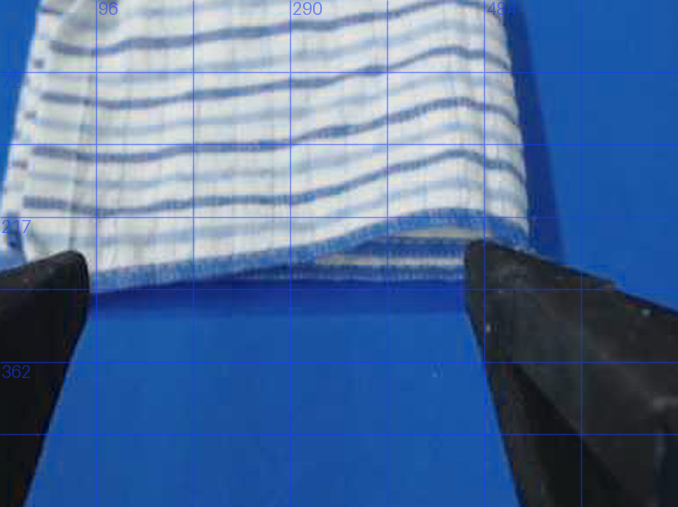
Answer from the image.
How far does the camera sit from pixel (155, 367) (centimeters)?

Roughly 34.6 cm from the viewpoint.

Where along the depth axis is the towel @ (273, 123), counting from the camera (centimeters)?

That's 39.6 cm.

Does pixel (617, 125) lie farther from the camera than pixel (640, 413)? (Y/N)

Y.

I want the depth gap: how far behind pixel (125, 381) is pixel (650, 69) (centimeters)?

Roughly 7.2 cm farther from the camera.

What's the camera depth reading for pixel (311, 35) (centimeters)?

The depth is 41.6 cm.

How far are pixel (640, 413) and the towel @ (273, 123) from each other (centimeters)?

~31.0 cm

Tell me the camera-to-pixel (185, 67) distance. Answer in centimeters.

Maybe 41.4 cm.

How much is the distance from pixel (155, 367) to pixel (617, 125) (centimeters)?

approx 17.9 cm

